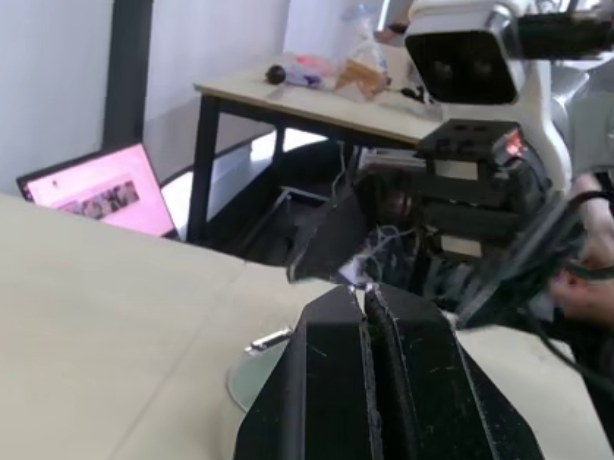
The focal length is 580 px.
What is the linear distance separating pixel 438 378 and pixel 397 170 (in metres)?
0.193

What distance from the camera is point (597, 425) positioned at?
1.718ft

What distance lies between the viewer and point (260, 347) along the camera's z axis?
1.338 ft

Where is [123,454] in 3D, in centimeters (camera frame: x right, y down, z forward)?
(-12.7, 15.6, 39.3)

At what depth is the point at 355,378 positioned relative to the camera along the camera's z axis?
2.65 inches

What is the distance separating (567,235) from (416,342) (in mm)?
185

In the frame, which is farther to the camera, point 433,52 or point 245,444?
point 433,52

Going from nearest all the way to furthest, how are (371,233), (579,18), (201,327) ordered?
(579,18)
(371,233)
(201,327)

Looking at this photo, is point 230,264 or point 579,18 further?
point 230,264

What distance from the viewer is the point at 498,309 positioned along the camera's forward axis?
0.219m

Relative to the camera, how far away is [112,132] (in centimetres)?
139.7

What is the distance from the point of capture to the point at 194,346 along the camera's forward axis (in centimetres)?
52.0

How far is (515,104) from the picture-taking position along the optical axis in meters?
0.233

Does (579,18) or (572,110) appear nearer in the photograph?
(579,18)

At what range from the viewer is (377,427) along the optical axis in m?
0.062

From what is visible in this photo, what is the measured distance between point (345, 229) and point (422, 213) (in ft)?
0.123

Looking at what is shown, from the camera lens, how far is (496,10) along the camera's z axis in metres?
0.206

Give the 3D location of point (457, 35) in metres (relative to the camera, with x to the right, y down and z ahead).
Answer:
(0.055, -0.071, 0.214)

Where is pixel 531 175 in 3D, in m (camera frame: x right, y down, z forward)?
(0.090, -0.022, 0.233)

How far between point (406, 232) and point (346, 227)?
0.040 metres

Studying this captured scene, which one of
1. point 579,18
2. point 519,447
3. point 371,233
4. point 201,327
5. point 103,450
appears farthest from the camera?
point 201,327

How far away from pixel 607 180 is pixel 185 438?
1.076 ft
